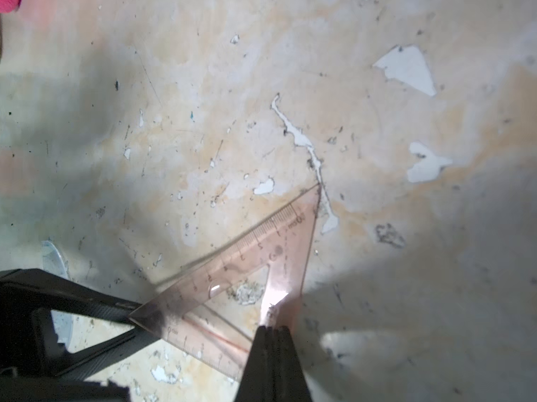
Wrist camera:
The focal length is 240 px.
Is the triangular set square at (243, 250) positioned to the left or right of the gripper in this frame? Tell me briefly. My answer: left.
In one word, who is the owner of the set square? Unknown
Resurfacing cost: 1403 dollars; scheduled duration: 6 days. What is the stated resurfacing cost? 1403 dollars
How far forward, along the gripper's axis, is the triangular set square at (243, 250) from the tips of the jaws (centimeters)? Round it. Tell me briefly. The triangular set square at (243, 250): 2 centimetres.
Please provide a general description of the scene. A translucent, pinkish triangular set square is seen over a worn, pale surface with chipped and scratched patches. Dark gripper parts reach in from the lower left and the bottom of the view. A small bright pink item is partly visible in the top left corner.
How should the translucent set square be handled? It should be gripped gently by its edges so that the thin material does not bend or crack.
